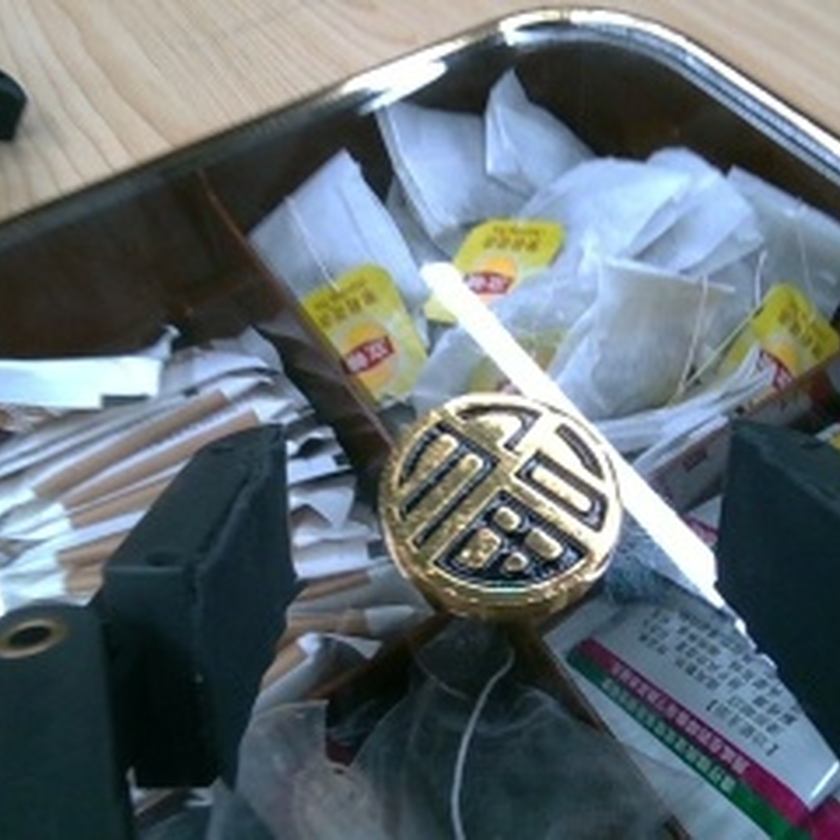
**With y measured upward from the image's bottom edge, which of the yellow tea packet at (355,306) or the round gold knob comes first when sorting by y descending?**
The yellow tea packet

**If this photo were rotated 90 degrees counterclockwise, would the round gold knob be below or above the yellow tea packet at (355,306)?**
Above

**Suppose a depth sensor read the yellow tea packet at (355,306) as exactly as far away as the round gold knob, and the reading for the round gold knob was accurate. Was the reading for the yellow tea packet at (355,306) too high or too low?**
Too low

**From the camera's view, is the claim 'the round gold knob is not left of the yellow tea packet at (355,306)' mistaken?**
No

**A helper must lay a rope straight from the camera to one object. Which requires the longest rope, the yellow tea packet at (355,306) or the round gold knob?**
The yellow tea packet

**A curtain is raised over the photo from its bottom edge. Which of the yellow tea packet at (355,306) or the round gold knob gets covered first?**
The round gold knob

